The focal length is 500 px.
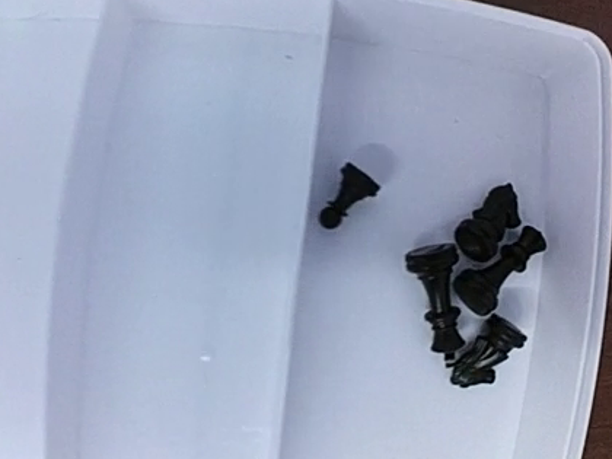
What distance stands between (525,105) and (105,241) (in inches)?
7.08

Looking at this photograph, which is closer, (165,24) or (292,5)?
(292,5)

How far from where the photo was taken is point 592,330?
0.491 feet

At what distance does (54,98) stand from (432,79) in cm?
15.6

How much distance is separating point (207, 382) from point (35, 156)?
114mm

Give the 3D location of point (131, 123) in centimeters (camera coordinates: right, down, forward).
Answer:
(-6.9, -4.2, 18.4)

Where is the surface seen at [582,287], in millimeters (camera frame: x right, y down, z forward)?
(98, 21, 157)

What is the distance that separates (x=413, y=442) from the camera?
18.1 cm

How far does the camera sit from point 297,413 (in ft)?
0.589

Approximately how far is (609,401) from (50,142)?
270 millimetres

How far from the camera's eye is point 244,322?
0.181 m

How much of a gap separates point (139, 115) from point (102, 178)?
0.028 meters

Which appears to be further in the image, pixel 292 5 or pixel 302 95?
pixel 302 95

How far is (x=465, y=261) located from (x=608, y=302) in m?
0.078

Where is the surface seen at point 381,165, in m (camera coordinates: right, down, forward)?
(0.029, -0.025, 0.187)

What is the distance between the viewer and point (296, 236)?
0.604 ft

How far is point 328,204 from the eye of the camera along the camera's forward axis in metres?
0.181

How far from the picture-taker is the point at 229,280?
182 millimetres

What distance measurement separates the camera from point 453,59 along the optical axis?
0.190 m

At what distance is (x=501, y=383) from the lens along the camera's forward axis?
184mm
